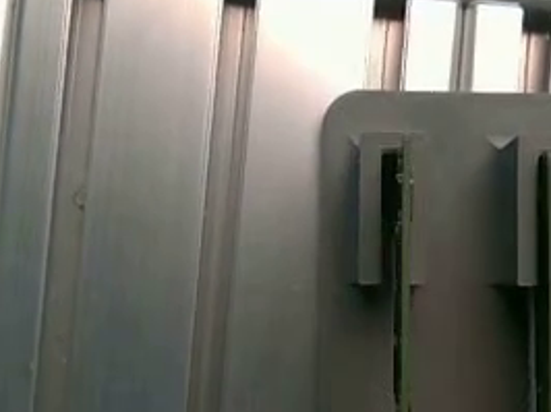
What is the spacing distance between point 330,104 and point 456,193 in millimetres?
41

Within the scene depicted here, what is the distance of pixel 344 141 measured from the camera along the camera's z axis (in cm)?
21.0

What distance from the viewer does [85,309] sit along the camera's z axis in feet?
0.716

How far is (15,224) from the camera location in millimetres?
222

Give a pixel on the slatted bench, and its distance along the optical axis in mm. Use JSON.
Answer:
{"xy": [15, 373], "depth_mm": 218}

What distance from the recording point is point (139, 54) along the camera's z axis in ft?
0.734

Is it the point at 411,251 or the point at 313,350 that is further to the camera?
the point at 313,350

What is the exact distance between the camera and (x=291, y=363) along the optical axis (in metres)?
0.211

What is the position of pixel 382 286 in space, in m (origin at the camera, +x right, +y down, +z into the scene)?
(0.027, 0.020, 0.205)

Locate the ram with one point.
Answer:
(400, 373)

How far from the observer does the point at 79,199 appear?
0.222m

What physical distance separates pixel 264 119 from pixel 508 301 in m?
0.079

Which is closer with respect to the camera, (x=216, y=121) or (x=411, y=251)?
(x=411, y=251)

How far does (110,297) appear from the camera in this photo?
0.715 feet

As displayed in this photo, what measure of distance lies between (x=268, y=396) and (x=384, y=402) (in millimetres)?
30

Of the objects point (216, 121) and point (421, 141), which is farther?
point (216, 121)

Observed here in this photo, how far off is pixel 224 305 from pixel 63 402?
0.049 meters

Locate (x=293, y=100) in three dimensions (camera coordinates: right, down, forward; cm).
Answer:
(0.5, -2.8, 21.8)

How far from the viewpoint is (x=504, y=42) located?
21.6 cm
